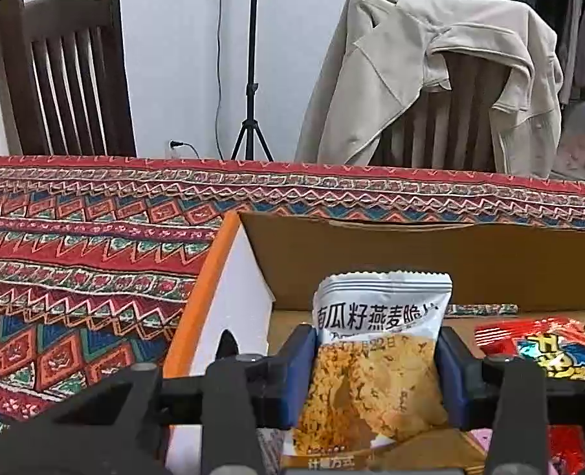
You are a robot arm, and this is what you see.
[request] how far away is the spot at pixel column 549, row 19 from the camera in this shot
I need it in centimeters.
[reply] About 254.0 cm.
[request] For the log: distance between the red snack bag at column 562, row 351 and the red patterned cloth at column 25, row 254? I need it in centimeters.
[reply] 40.4 cm
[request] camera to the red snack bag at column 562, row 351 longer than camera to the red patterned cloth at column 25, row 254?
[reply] No.
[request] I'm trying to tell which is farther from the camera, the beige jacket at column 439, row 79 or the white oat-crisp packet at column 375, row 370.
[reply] The beige jacket is further.
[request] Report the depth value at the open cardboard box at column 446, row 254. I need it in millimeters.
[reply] It's roughly 289 mm from the lens.
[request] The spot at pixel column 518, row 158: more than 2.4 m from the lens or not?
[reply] No.
